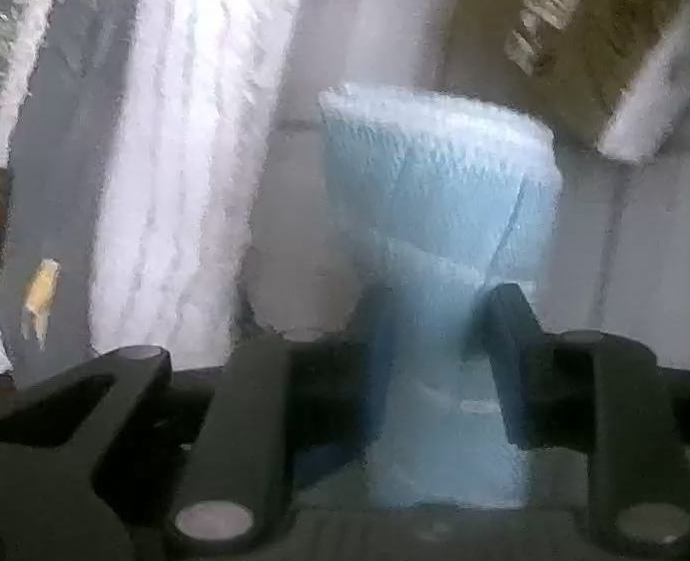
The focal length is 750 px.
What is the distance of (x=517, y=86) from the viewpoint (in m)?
0.22

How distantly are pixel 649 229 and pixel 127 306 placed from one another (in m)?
0.20

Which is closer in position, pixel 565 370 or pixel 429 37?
pixel 565 370

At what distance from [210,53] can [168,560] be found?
252 millimetres

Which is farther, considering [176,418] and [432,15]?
[432,15]

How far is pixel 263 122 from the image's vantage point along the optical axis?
29.4 centimetres

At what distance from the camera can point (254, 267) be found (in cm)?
31.6

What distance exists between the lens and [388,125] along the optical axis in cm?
12.2

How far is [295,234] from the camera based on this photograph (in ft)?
0.98

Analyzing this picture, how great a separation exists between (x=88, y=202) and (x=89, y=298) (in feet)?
0.15

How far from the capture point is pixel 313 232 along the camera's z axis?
0.29 m

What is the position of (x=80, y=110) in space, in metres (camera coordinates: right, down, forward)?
(-0.147, -0.087, 0.386)

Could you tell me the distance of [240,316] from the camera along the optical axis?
30.3 centimetres

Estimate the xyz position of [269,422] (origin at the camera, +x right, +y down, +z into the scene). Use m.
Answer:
(-0.008, 0.015, 0.077)

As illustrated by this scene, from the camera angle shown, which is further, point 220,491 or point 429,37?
point 429,37

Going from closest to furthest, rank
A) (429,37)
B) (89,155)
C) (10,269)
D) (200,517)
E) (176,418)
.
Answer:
(200,517), (176,418), (429,37), (89,155), (10,269)

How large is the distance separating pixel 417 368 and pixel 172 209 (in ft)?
0.60

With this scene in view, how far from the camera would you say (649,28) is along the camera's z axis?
15.6 centimetres

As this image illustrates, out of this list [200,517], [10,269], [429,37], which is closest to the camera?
[200,517]

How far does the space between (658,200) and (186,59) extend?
0.19 m

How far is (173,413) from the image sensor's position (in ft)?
0.28

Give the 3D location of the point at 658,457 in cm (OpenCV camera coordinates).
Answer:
(2.9, 1.8, 6.6)

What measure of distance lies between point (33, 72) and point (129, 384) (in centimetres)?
56.3
